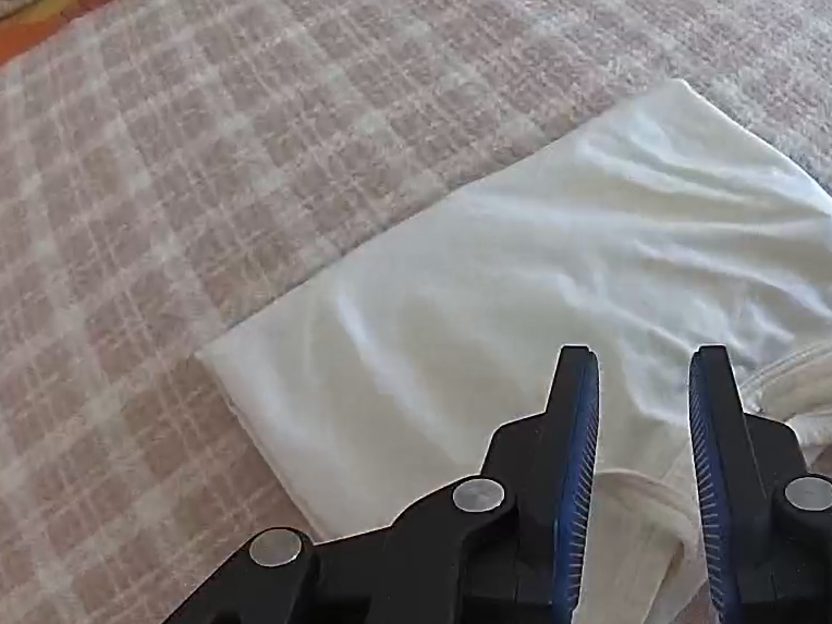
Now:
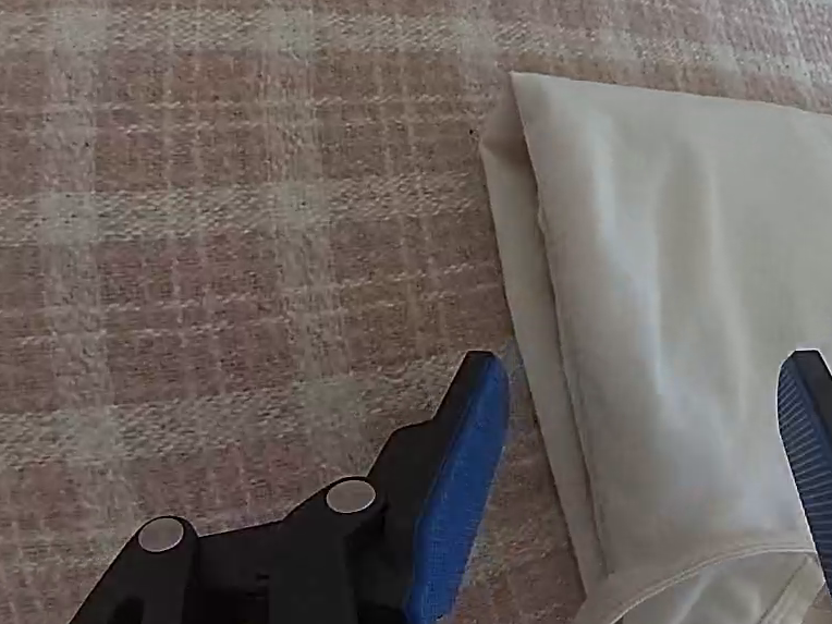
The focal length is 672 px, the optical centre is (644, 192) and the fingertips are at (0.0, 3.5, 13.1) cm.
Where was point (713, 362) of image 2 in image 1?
[429, 455]
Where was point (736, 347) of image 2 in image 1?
[433, 427]
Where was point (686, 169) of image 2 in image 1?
[333, 325]
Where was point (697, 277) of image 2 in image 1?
[381, 401]
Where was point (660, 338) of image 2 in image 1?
[363, 479]
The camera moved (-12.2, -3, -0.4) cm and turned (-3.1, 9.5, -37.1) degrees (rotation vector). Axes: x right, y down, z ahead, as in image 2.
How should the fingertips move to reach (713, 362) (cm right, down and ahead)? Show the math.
Match in image 1: (429, 455)
Lens distortion: too large to triangulate
Depth by eye: about 14.3 cm
Right of the camera = (x - centre x) * depth / focal length = (713 - 644) * 14.3 / 672 = 1.5 cm
Down from the camera = (y - centre y) * depth / focal length = (362 - 192) * 14.3 / 672 = 3.6 cm
From the fingertips = (right, down, depth) - fingertips = (1.5, 3.6, 14.3) - (0.0, 3.5, 13.1) = (1.5, 0.1, 1.2) cm
Between the fingers? maybe
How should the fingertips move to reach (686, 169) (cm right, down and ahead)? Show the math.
Match in image 1: (333, 325)
Lens distortion: significant, but it mostly cancels in the depth
Without the rotation = (333, 325) rotated by (3.1, -9.5, 37.1) degrees = (184, 29)
Disparity in x = 184 - 686 = -502 px
Pixels from centre = 184 - 644 = -460 px
Depth = (focal length * move right - pixels from centre * move ahead) / disparity = (672 * (-12.2) - (-460) * (-0.4)) / (-502) = (-8198.4 - 184) / (-502) = -8382.4 / (-502) = 16.7 cm
Right of the camera = (x - centre x) * depth / focal length = (686 - 644) * 16.7 / 672 = 1.0 cm
Down from the camera = (y - centre y) * depth / focal length = (169 - 192) * 16.7 / 672 = -0.6 cm
From the fingertips = (right, down, depth) - fingertips = (1.0, -0.6, 16.7) - (0.0, 3.5, 13.1) = (1.0, -4.1, 3.6) cm
Between the fingers? no
